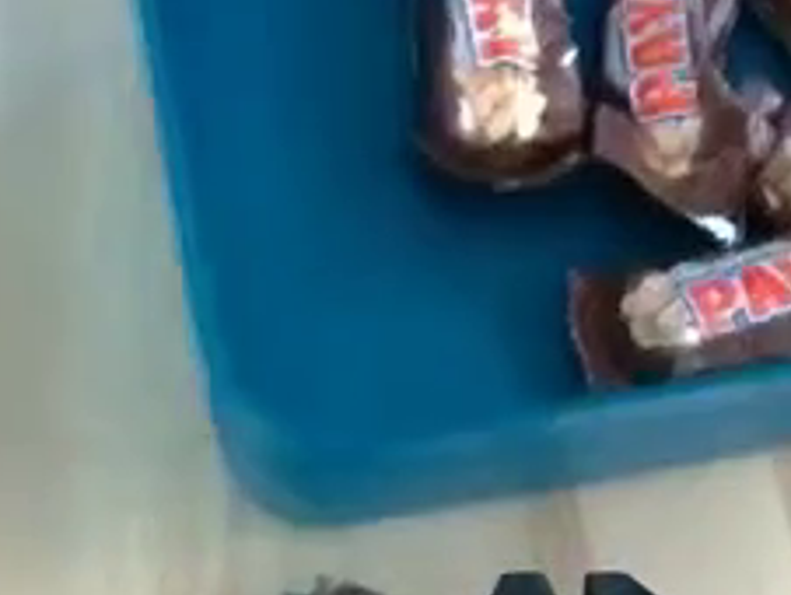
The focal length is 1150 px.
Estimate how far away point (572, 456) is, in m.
0.194
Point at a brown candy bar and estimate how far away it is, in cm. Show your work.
Location: (502, 82)
Edges: (417, 16), (563, 10)
Size in pixels = √((563 − 417)² + (16 − 10)²) = 146 px
Real size ≈ 3.0 cm
Distance = focal length × real size / size in pixels = 1150 × 3.0 / 146 = 23.6 cm
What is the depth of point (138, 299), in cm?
21.5
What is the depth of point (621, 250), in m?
0.243
